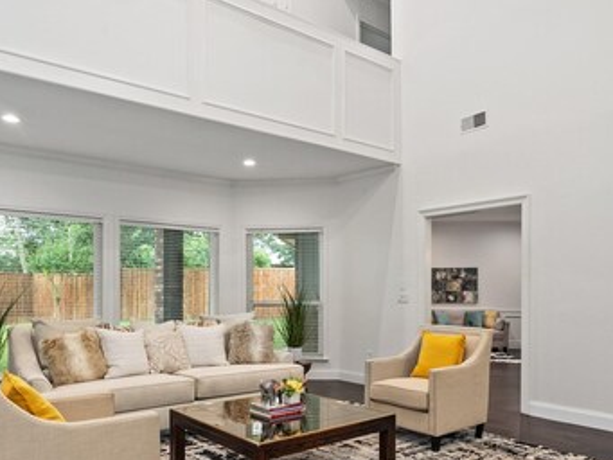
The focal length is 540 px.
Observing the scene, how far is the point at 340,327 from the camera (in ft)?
23.7

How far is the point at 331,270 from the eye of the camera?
24.0ft

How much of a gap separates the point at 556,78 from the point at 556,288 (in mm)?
2027

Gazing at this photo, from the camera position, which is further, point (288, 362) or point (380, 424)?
point (288, 362)

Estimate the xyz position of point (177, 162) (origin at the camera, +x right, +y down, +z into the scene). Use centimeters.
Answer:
(-154, -79, 641)

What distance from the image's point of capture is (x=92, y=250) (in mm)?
6233

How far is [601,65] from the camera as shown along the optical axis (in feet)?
16.3

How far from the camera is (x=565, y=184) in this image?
5.14 metres

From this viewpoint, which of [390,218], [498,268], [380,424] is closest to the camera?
[380,424]

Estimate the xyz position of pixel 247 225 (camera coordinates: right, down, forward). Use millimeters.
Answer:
(-833, -46, 7516)

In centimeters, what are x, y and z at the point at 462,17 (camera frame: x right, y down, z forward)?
(175, -237, 619)

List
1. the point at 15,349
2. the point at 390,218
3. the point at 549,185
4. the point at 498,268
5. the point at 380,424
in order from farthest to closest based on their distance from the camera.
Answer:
the point at 498,268, the point at 390,218, the point at 549,185, the point at 15,349, the point at 380,424

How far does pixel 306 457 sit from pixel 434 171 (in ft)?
12.2

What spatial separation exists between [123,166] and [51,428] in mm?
4588

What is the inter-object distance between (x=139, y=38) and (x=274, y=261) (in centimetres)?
386

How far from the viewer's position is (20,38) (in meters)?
3.80

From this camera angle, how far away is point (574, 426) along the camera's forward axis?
4.77 m

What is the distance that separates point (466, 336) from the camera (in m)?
4.55

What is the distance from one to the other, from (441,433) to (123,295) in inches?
161

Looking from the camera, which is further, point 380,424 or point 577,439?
point 577,439

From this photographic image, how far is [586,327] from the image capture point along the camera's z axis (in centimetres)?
488

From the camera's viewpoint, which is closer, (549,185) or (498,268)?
(549,185)

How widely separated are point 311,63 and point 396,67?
5.02 feet
